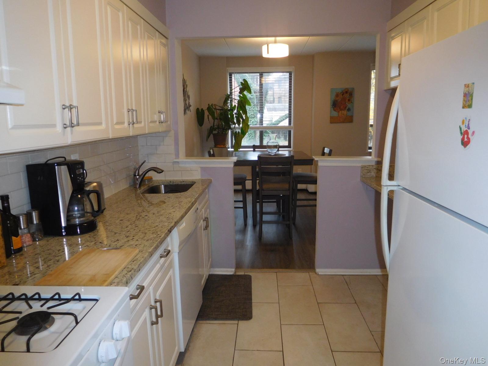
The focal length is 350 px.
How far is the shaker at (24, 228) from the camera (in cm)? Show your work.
Endpoints: (21, 213), (27, 246)
True size ≈ 14.6 cm
Apparent size = √((27 − 21)² + (246 − 213)²) = 34 px
Depth = focal length × true size / apparent size = 350 × 14.6 / 34 = 150.3 cm
